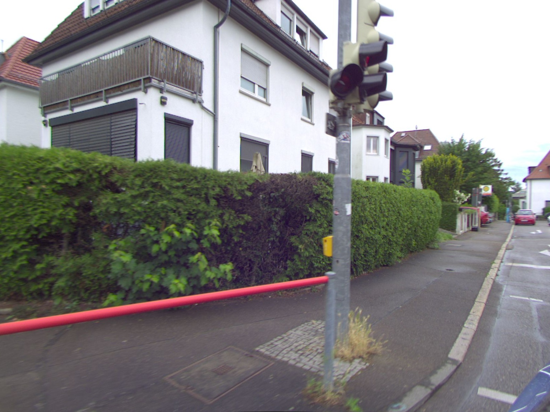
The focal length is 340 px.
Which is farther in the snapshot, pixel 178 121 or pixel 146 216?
pixel 178 121

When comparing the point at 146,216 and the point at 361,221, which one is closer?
the point at 146,216

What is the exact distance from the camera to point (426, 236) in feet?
36.8

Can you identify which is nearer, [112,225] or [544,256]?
[112,225]

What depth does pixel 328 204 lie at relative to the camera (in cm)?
582

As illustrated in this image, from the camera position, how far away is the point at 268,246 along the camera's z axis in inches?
228

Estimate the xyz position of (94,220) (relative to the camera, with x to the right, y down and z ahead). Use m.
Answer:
(-2.34, 0.18, 4.44)

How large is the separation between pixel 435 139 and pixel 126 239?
4863 centimetres

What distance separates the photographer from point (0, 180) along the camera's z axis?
164 inches

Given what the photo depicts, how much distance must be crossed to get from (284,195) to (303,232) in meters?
0.75

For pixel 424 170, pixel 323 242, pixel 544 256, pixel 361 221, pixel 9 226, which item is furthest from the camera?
pixel 424 170

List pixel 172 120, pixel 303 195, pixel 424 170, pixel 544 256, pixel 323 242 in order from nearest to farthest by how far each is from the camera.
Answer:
pixel 303 195 < pixel 323 242 < pixel 172 120 < pixel 544 256 < pixel 424 170

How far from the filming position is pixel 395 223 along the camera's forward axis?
8.14 metres

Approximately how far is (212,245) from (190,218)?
0.52 metres

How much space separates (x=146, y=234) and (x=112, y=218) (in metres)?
0.53

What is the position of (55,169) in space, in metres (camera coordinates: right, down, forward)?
(-2.75, -0.44, 4.28)

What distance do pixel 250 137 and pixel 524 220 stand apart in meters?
34.7

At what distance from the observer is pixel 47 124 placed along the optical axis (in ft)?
36.3

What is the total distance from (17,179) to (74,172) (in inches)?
24.3

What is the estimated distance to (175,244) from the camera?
4.43m

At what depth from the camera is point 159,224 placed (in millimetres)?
4370

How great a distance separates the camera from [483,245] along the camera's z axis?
521 inches

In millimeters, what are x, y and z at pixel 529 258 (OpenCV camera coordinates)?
(7868, 1549, 10511)
